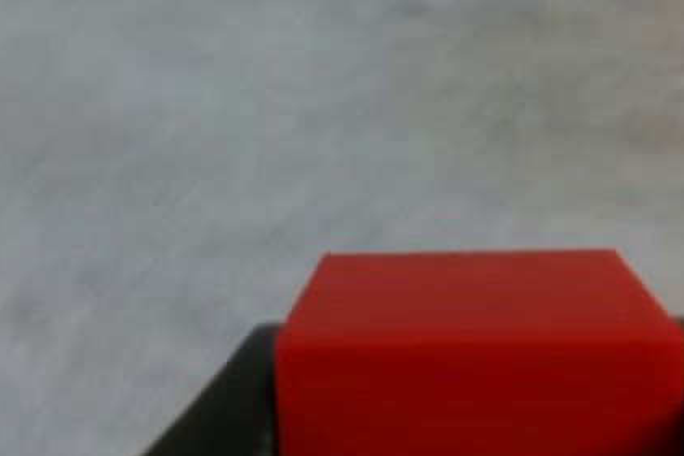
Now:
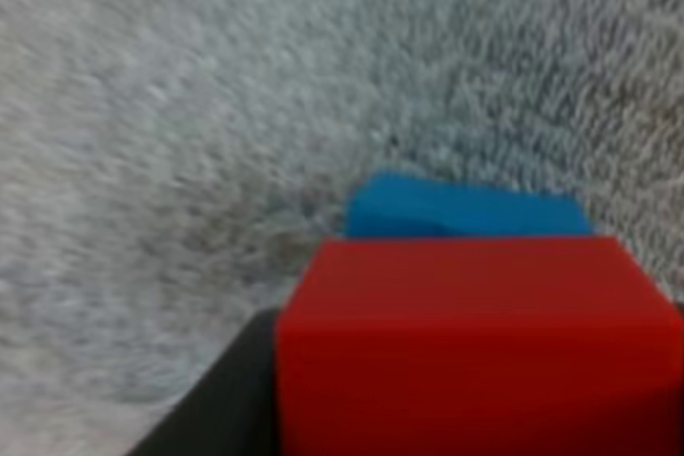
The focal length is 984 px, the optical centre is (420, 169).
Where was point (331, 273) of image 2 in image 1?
moved
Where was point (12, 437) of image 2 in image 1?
out of view
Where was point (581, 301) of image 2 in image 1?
on the gripper
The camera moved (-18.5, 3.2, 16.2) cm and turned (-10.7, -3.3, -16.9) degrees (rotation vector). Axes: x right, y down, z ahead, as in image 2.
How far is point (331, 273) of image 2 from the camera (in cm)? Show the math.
Match in image 1: it moved, so can't triangulate
Depth: about 12.8 cm
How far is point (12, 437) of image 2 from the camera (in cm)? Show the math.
Match in image 1: out of view, so can't triangulate
Depth: about 20.6 cm
